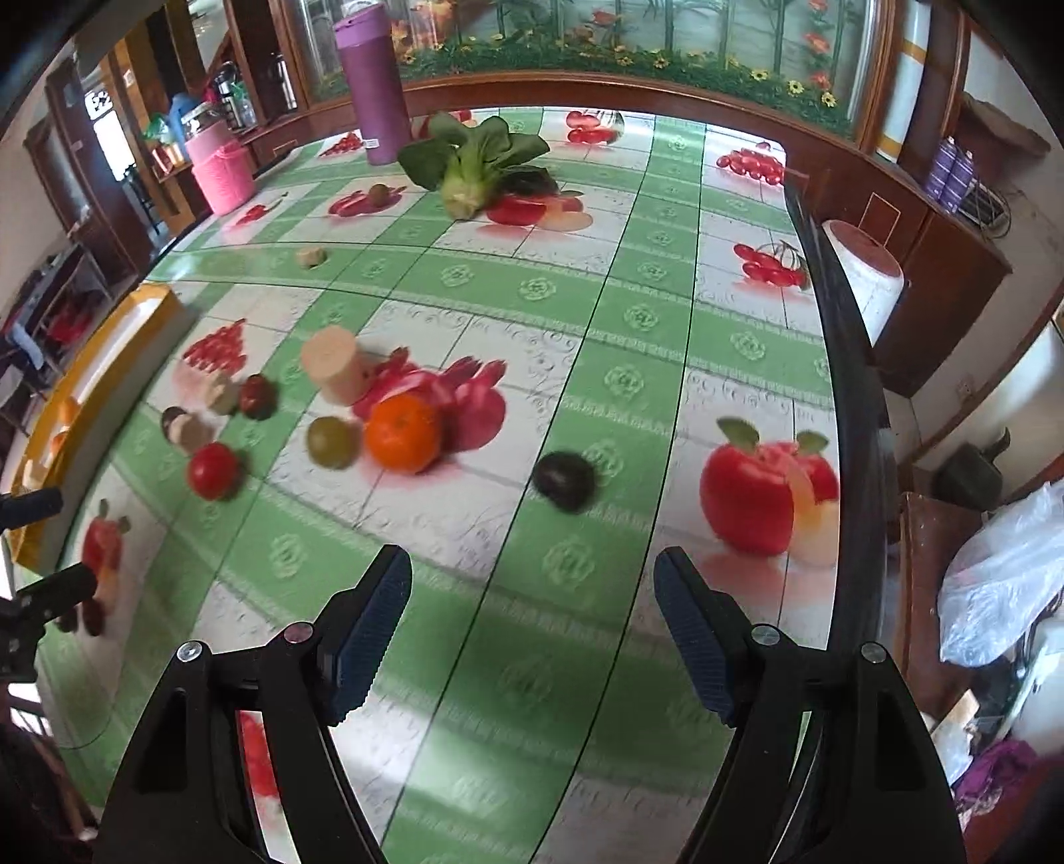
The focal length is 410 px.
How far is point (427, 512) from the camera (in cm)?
17.6
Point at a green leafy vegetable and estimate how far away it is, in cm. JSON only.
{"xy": [467, 163], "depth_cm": 27.6}
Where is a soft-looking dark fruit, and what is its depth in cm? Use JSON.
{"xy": [563, 478], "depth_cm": 16.1}
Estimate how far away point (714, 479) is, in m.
0.17
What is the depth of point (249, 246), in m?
0.33
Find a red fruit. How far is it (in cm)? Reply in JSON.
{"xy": [212, 472], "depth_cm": 16.7}
